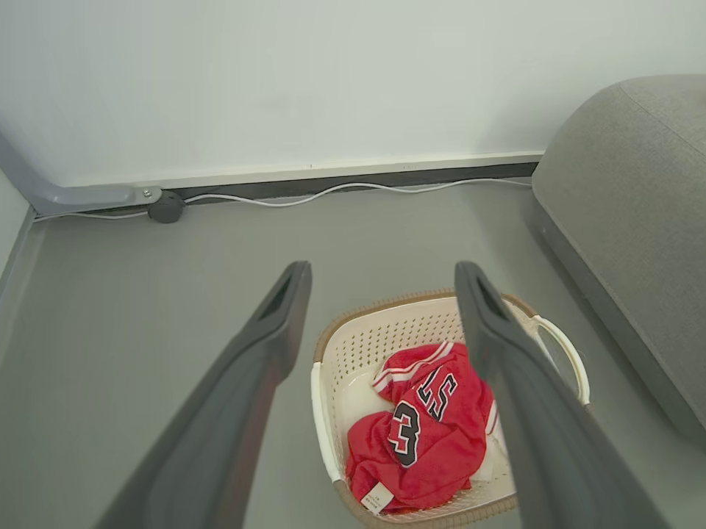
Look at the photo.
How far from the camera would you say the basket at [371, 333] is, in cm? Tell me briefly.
Depth: 42.9 cm.

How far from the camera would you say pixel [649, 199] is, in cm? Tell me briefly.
Depth: 40.4 cm.

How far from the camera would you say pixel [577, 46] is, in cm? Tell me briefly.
Depth: 55.6 cm.

